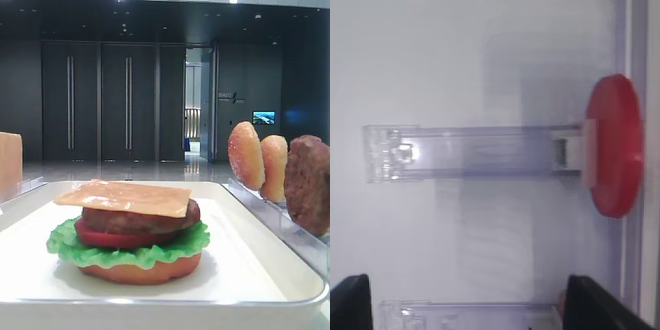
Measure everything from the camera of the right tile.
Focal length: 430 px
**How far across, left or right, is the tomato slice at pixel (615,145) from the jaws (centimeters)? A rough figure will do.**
right by 8 centimeters

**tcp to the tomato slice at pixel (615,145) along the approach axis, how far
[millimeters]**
about 115 millimeters

